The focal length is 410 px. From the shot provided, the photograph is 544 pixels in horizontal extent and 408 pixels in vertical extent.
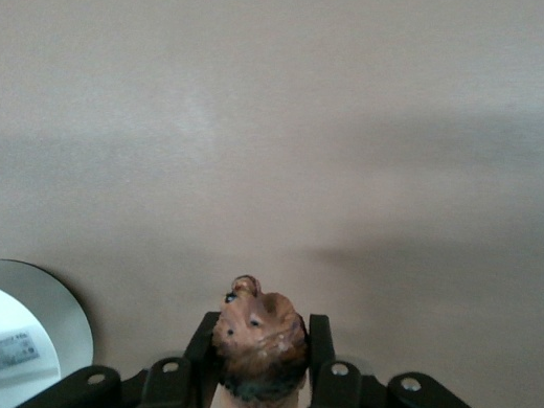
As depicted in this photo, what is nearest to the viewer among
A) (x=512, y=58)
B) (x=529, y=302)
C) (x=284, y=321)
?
(x=284, y=321)

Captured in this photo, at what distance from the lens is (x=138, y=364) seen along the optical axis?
0.285m

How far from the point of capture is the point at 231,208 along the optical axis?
259mm

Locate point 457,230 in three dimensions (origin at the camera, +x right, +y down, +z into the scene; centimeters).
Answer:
(11.5, 1.7, 24.6)

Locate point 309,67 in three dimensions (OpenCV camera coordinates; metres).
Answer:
(0.022, -0.081, 0.239)

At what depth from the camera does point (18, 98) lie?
0.262 m

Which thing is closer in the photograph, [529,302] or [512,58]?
[512,58]

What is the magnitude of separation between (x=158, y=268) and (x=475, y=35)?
0.242 m

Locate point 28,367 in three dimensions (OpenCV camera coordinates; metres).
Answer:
(-0.152, 0.103, 0.261)

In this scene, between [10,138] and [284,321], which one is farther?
[10,138]

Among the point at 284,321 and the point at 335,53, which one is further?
the point at 335,53

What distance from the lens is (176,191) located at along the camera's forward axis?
26.1 centimetres

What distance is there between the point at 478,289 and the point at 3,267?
1.007ft

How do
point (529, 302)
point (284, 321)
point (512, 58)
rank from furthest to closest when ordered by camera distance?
point (529, 302) > point (512, 58) > point (284, 321)

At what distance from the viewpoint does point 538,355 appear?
253mm

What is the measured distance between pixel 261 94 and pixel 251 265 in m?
0.108

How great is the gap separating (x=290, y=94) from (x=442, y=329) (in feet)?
0.582

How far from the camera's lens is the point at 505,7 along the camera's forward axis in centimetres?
22.1

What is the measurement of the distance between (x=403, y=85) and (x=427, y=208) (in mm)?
76

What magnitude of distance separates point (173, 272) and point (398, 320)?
0.150m

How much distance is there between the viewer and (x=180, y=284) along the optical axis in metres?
0.271

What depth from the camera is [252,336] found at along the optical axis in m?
0.129

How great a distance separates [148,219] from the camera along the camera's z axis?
26.6 centimetres
